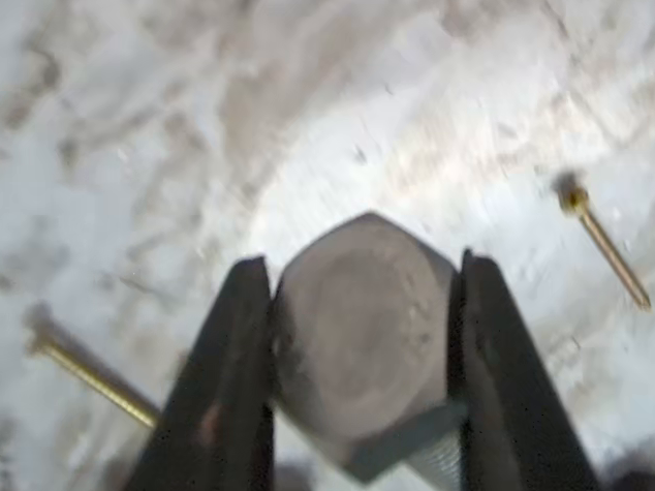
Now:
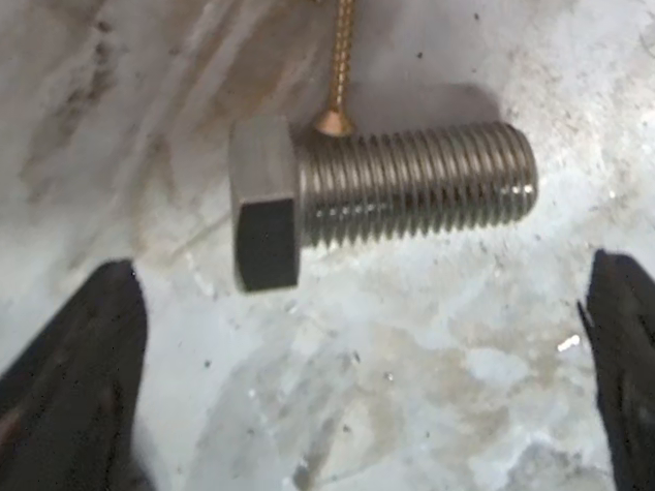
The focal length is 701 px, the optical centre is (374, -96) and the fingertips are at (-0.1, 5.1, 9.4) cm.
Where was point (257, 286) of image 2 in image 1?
out of view
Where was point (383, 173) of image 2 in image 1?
out of view
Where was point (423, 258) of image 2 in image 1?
out of view
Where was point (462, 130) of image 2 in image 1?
out of view
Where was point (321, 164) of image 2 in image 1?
out of view
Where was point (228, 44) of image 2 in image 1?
[100, 460]
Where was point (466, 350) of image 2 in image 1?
out of view
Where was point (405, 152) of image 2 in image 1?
out of view
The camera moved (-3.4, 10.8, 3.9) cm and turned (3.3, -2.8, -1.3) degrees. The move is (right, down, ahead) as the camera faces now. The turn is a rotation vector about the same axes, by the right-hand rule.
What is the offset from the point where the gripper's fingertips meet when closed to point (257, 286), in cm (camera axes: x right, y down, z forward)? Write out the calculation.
In image 1: out of view, so can't triangulate
Depth by eye ~ 10.4 cm
Right of the camera ~ -1.7 cm
Down from the camera ~ 5.3 cm
Offset = (right, down, depth) - fingertips = (-1.7, 5.3, 10.4) - (-0.1, 5.1, 9.4) = (-1.6, 0.2, 1.0) cm
Would closing now pinch that exact spot? maybe
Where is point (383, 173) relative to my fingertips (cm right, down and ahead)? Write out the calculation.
In image 1: out of view, so can't triangulate
Depth by eye ~ 11.2 cm
Right of the camera ~ 0.2 cm
Down from the camera ~ 4.0 cm
Offset = (right, down, depth) - fingertips = (0.2, 4.0, 11.2) - (-0.1, 5.1, 9.4) = (0.3, -1.1, 1.8) cm
Would closing now pinch that exact spot? no
